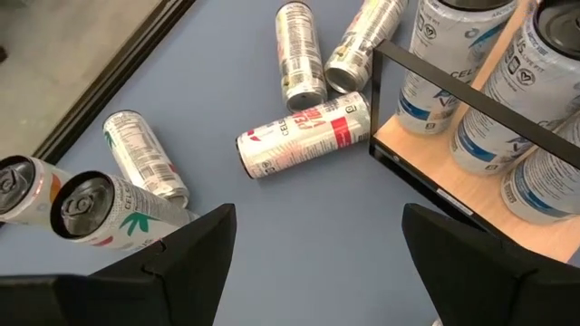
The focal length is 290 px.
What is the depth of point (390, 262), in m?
0.310
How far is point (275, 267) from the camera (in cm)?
33.1
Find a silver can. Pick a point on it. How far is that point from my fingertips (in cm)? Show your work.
Where the fingertips would meet: pixel (320, 215), depth ~ 11.0 cm
Silver can: pixel (299, 49), depth ~ 37.0 cm
Forward = object depth - fingertip depth = 37.0 - 11.0 = 26.0 cm
Right of the fingertips ~ -0.2 cm
Down from the fingertips ~ -16.5 cm
Total distance = sqrt(forward**2 + right**2 + down**2) = sqrt(26.0**2 + (-0.2)**2 + (-16.5)**2) = 30.8 cm
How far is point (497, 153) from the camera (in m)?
0.230
